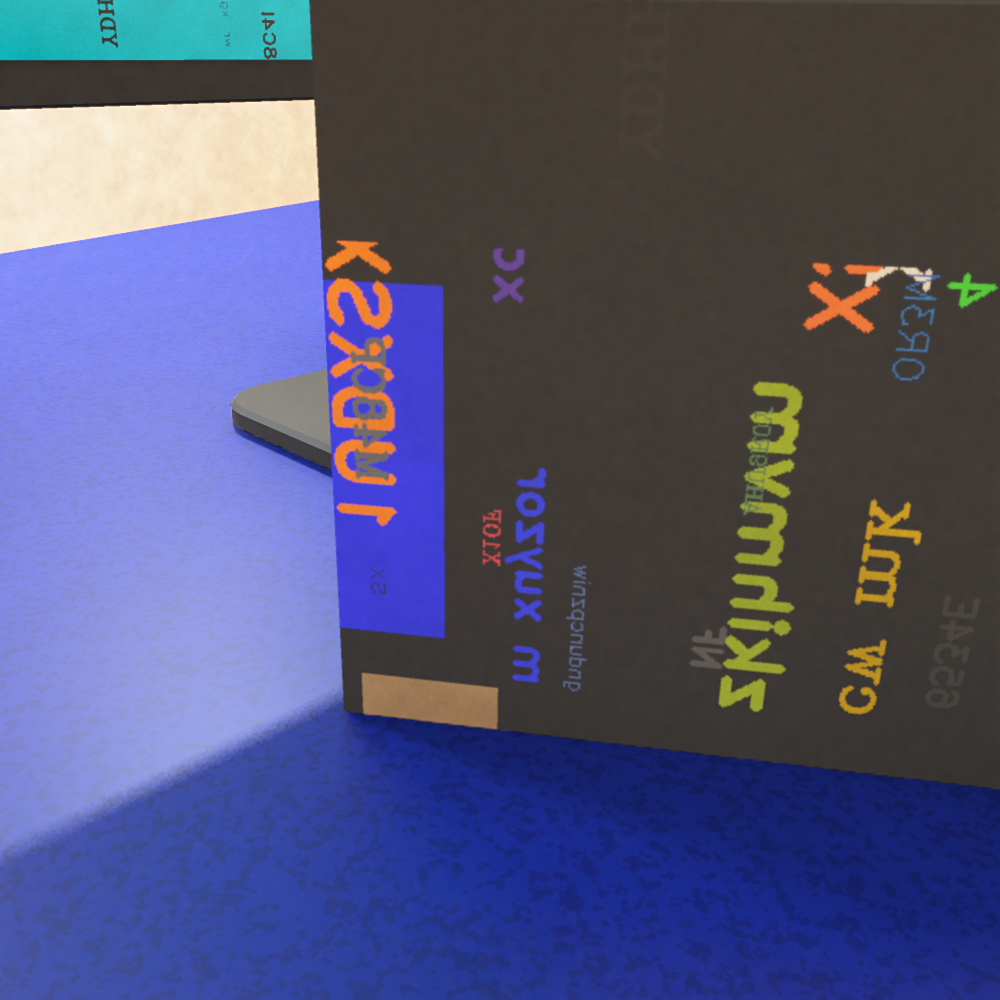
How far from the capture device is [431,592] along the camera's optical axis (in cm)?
24.1

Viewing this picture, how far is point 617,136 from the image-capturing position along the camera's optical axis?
19.7cm

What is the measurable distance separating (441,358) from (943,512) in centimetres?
10.4

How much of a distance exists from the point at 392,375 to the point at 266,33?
6.34 inches

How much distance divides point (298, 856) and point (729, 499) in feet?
0.364

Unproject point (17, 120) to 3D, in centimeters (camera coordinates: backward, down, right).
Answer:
(-271.3, -94.6, -120.3)

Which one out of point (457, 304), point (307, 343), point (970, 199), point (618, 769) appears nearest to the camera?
point (970, 199)

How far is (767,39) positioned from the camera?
187 millimetres

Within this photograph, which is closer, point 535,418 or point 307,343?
point 535,418

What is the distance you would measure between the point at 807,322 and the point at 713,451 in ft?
0.101

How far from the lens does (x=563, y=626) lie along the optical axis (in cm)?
23.8

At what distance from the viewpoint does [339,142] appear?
207 mm

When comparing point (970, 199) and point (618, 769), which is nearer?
point (970, 199)

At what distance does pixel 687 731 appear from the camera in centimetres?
24.3

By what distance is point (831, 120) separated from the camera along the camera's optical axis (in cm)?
19.0

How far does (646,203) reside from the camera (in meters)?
0.201

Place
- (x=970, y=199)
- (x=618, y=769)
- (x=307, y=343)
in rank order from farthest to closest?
(x=307, y=343) > (x=618, y=769) > (x=970, y=199)

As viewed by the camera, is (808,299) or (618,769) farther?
(618,769)

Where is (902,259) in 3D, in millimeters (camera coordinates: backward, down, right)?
(-197, -43, 73)

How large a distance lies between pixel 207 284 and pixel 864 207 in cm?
56.7

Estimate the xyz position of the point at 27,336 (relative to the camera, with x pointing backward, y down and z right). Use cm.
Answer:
(-57.1, -8.6, -24.8)

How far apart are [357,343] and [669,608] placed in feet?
0.282

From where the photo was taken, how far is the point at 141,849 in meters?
0.214
